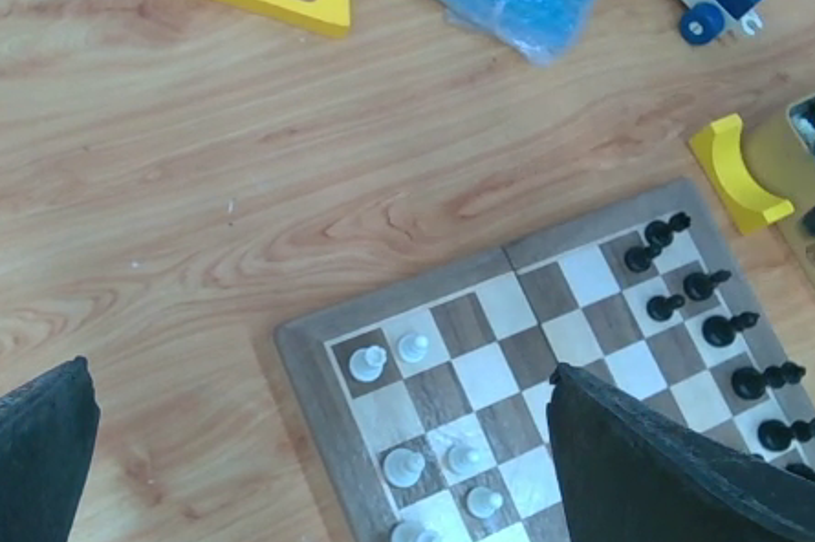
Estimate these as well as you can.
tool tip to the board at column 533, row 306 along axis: 19.7 cm
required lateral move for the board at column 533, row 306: right
